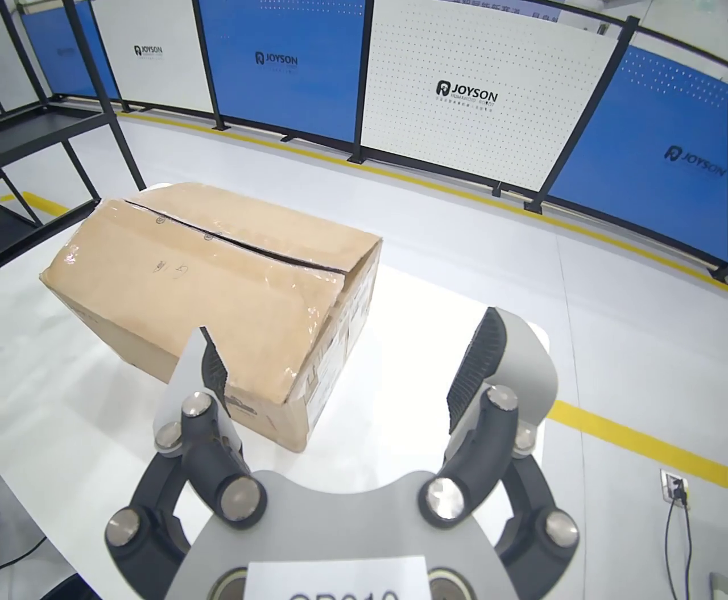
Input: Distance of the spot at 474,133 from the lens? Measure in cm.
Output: 196 cm
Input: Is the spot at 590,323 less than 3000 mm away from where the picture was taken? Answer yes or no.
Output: yes
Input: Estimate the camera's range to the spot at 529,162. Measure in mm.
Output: 1942 mm
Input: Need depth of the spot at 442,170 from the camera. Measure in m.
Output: 2.20 m
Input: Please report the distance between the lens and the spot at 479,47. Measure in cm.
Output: 161 cm
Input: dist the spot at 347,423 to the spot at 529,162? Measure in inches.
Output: 93 in
